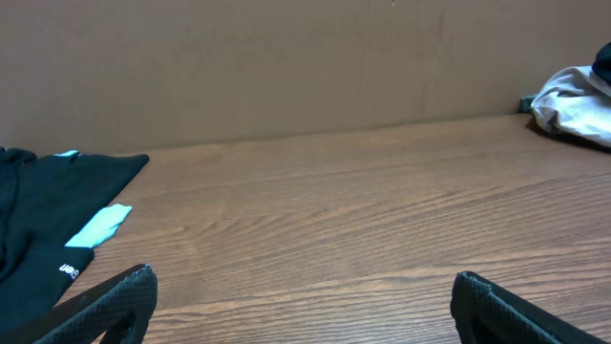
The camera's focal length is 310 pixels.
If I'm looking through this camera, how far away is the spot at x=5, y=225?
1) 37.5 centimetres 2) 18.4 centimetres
1
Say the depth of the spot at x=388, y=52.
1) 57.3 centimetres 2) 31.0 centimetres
1
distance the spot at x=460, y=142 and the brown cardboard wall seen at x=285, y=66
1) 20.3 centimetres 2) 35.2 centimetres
2
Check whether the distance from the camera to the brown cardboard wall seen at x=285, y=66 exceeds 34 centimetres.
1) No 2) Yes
2
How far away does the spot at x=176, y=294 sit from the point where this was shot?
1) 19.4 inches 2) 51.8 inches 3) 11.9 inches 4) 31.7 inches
3
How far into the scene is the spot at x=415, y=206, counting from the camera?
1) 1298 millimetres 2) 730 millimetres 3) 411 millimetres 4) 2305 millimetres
3
